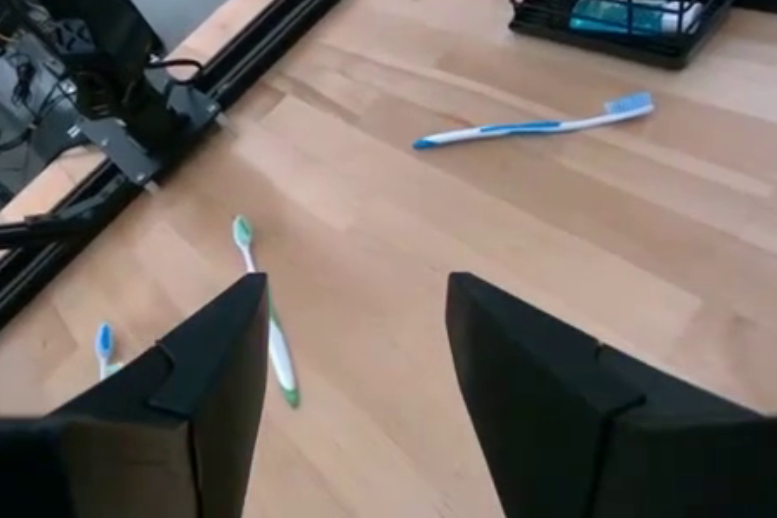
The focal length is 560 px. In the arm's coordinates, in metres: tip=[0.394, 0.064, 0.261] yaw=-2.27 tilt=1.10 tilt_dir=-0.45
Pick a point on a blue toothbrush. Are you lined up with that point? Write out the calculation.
Blue toothbrush: at (541, 123)
Spot straight below the gripper: below the picture
Error right in the picture: about 0.063 m
Error up in the picture: about 0.279 m
Picture right, in the arm's axes = (cos(yaw), sin(yaw)) = (cos(-2.27), sin(-2.27)) = (-0.644, -0.765)
Picture up, in the arm's axes = (-sin(yaw), cos(yaw)) = (0.765, -0.644)
Move = error right * picture right + error up * picture up = 0.063 * (-0.644, -0.765) + 0.279 * (0.765, -0.644) = (0.173, -0.228) m
New position = tip + move = (0.394, 0.064) + (0.173, -0.228) = (0.567, -0.164) m
Length of the move = sqrt(0.173^2 + (-0.228)^2) = 0.286 m
Lined up (within 0.02 m)? 0.286 >= 0.02, so no
